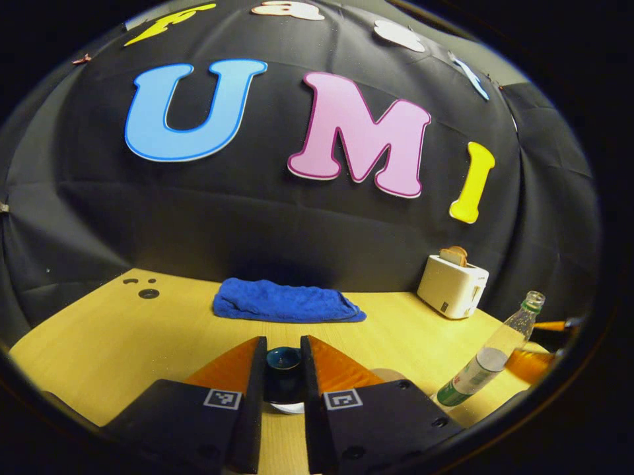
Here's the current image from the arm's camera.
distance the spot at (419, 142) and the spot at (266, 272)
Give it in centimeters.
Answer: around 56.6 cm
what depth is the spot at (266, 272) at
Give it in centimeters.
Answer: around 51.1 cm
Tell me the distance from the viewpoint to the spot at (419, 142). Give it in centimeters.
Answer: around 46.2 cm
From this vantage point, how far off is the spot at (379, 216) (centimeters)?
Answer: around 50.9 cm
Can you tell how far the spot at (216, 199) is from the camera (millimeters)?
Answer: around 404 mm
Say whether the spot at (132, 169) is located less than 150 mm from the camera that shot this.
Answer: nope
